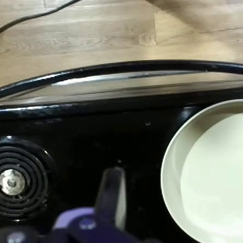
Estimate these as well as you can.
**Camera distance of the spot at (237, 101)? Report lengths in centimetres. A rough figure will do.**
Its depth is about 69 centimetres.

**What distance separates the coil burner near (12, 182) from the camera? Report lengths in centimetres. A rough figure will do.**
It's 80 centimetres away.

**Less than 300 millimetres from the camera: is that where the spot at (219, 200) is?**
No.

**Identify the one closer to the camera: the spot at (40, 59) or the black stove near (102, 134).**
Should be the black stove near (102, 134).

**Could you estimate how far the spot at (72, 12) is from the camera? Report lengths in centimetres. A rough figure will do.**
Depth: 162 centimetres.

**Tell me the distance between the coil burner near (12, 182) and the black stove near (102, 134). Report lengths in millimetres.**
Roughly 201 millimetres.

